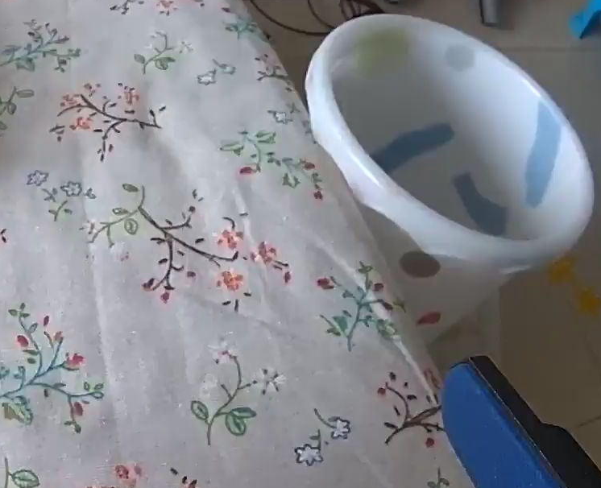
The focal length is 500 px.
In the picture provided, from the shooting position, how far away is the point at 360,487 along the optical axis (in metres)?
0.17

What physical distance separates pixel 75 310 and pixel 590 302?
1.835 ft

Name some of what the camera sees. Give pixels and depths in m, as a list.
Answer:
- white bin (450, 166): 0.374 m

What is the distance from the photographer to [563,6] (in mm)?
987

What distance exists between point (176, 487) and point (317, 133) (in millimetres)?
169

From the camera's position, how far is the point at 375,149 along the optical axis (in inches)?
14.29

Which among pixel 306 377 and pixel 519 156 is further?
pixel 519 156

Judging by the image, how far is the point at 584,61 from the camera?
86.3 centimetres

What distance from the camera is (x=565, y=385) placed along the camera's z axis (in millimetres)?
499

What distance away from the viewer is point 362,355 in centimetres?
19.6

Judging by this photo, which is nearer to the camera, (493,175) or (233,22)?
(233,22)

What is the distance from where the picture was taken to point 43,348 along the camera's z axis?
176 millimetres

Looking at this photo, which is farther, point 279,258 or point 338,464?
point 279,258

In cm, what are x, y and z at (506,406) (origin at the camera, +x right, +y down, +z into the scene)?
(4.0, 3.1, 9.6)

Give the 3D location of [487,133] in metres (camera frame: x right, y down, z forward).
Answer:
(0.132, -0.073, 0.362)

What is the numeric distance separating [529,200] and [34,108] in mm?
298

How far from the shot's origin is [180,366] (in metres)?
0.18

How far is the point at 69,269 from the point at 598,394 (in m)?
0.53
